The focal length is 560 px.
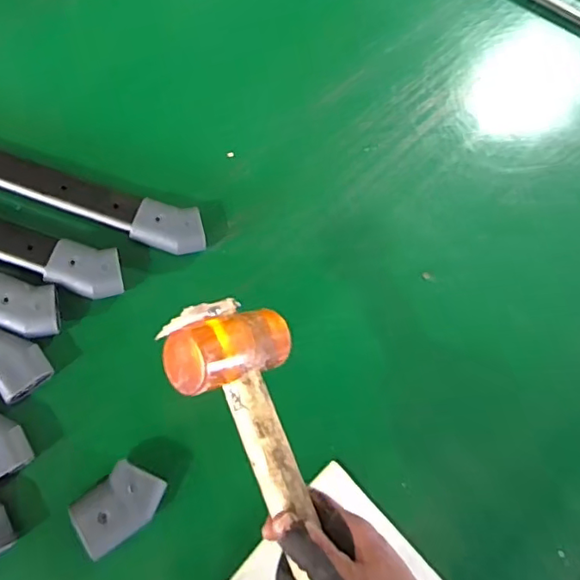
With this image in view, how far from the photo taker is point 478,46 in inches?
32.67

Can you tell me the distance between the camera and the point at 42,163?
1.982 ft

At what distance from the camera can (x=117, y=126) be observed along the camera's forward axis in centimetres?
65.6

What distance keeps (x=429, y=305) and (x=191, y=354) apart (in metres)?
0.362

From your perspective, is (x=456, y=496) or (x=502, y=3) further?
(x=502, y=3)

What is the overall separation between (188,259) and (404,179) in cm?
29.3

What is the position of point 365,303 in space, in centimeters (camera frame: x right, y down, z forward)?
(7.8, 0.9, 65.0)

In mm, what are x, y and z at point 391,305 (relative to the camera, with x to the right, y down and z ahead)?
(109, 10, 664)

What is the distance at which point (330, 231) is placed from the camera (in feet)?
2.191

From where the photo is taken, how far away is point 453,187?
2.423 feet

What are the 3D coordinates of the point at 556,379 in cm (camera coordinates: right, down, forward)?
(29.0, 9.1, 70.4)

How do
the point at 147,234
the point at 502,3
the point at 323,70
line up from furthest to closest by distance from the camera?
1. the point at 502,3
2. the point at 323,70
3. the point at 147,234

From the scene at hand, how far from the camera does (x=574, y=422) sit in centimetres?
69.3

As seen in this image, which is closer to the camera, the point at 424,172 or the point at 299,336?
the point at 299,336

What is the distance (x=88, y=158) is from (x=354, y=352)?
1.222 feet

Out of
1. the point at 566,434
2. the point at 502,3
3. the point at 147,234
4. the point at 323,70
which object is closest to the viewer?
the point at 147,234

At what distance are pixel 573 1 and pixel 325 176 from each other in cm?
51.9

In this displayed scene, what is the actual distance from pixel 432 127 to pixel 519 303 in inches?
9.57

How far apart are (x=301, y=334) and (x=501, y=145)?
1.279ft

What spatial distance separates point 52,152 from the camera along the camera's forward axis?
0.611m

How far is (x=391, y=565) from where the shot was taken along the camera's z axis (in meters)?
0.399

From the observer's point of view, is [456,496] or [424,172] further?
[424,172]

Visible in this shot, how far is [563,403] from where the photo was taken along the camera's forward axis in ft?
2.289
